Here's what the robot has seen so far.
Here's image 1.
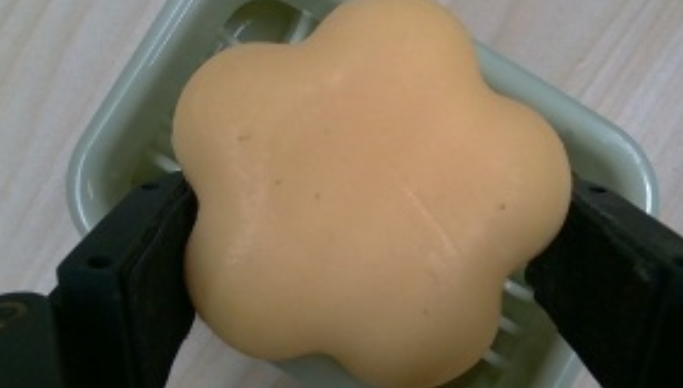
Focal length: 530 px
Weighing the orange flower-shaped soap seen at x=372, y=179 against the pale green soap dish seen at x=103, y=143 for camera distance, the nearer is the orange flower-shaped soap.
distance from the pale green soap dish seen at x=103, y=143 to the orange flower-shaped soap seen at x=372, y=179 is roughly 0.072 m
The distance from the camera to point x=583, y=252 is 0.087 m.
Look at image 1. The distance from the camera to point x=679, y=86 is 0.157 m.
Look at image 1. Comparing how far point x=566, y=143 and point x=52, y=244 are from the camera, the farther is point x=52, y=244.
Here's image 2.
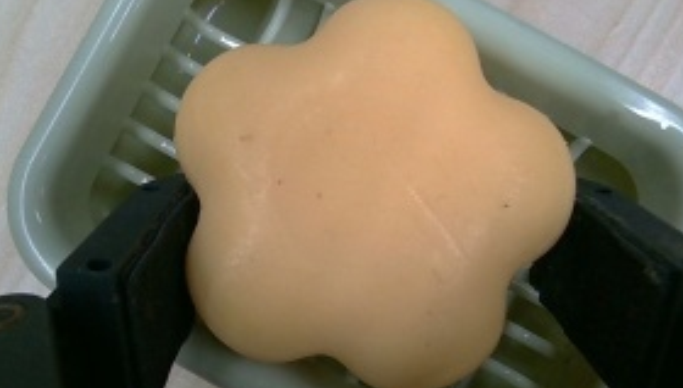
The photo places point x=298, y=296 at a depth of 0.074 m.
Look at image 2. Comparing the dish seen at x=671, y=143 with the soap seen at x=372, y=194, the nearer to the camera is the soap.
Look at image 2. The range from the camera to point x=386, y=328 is 0.073 m.
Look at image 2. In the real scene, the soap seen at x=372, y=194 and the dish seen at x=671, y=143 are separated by 0.063 m, point to point.
